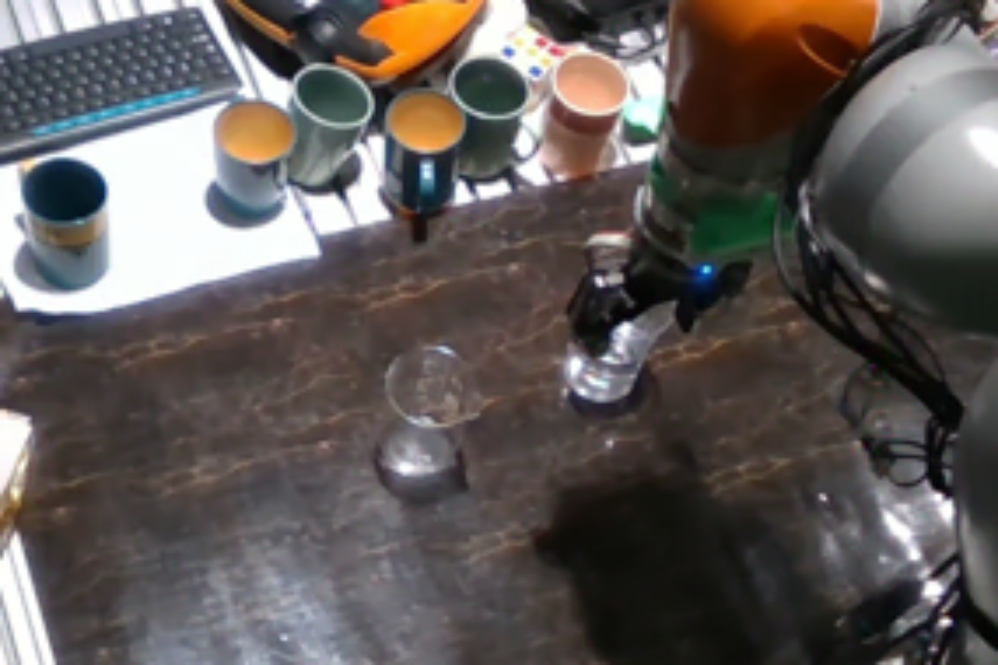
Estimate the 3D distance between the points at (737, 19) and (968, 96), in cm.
16.8
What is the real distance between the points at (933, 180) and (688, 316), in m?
0.51
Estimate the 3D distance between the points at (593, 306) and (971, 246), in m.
0.44
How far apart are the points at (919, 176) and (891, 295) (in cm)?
7.0
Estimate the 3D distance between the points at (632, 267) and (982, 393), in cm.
50.9
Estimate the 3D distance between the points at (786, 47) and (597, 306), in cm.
32.0
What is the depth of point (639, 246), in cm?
121.6
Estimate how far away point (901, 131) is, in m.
0.86
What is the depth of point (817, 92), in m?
0.99
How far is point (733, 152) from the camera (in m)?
1.05
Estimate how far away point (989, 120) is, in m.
0.83
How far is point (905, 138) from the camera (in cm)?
85.5
